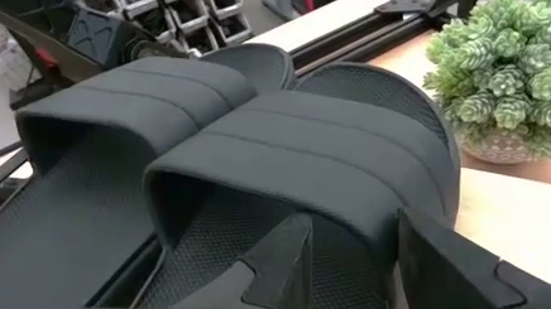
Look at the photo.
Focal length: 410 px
[INFO] the spot at pixel (259, 174) depth estimate (millimetres): 120
[INFO] distance from camera to the spot at pixel (124, 48) (millimetres): 375
[INFO] estimated depth of the spot at pixel (450, 278) (millimetres): 69
[INFO] the spot at pixel (115, 280) distance to camera (millimetres): 160
[INFO] the spot at pixel (124, 48)–the spot at pixel (259, 174) distance (millimetres): 303
[INFO] nearer to lens (the spot at pixel (546, 110) / the spot at pixel (469, 262)): spot at pixel (469, 262)
